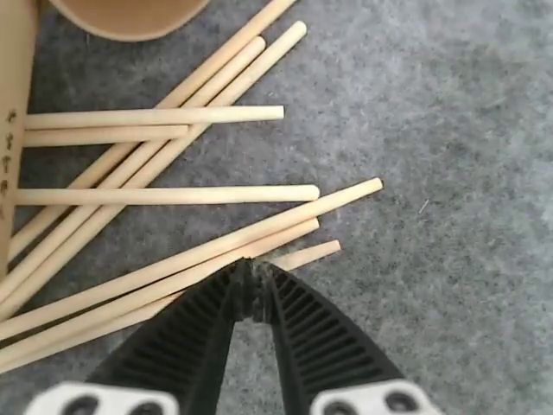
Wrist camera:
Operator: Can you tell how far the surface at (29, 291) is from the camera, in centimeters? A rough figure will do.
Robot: 14 centimeters
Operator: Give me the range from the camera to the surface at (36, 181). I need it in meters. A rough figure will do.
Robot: 0.14 meters
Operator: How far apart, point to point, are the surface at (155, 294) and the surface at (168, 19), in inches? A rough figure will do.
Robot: 4 inches
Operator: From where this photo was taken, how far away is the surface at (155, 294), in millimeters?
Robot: 135 millimeters
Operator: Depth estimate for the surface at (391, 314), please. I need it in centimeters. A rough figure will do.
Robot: 13 centimeters
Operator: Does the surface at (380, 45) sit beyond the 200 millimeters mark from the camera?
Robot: nope
